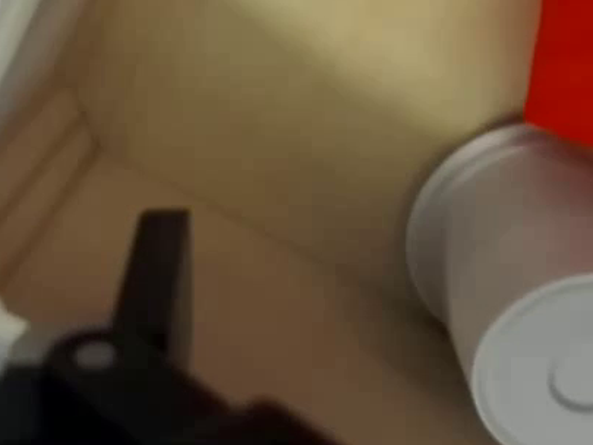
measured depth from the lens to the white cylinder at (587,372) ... 18 centimeters
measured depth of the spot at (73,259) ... 19 centimeters
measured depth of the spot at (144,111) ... 21 centimeters
